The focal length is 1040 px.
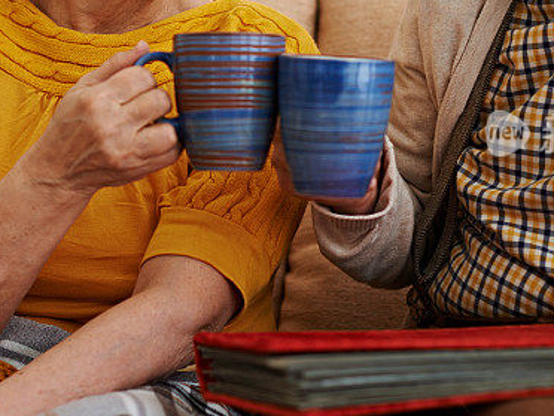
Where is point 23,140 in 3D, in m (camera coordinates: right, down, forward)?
(-0.31, -0.08, 1.26)

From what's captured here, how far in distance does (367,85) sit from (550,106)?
33 cm

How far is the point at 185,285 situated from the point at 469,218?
0.35 m

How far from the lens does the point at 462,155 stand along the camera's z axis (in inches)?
48.9

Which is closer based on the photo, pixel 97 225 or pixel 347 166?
pixel 347 166

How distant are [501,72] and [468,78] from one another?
4 centimetres

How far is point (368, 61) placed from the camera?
895 millimetres

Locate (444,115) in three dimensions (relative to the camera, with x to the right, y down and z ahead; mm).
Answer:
(200, -111, 1246)

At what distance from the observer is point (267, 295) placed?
1.40m

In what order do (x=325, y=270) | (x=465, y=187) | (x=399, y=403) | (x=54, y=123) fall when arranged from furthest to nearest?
(x=325, y=270) → (x=465, y=187) → (x=54, y=123) → (x=399, y=403)

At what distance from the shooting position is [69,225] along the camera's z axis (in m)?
1.10

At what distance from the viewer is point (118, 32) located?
52.4 inches

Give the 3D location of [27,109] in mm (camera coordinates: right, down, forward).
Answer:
(-311, -122, 1272)

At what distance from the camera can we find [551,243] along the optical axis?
1.13 meters

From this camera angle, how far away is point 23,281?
1127 millimetres

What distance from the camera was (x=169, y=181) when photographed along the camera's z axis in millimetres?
1275

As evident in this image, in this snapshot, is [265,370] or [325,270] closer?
[265,370]

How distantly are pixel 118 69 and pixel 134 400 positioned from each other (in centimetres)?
32

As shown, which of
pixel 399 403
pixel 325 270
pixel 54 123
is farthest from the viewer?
pixel 325 270

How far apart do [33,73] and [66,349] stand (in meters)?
0.39

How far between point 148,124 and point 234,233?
25 centimetres

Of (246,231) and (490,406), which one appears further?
(246,231)

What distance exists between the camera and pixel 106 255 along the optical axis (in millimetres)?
1271
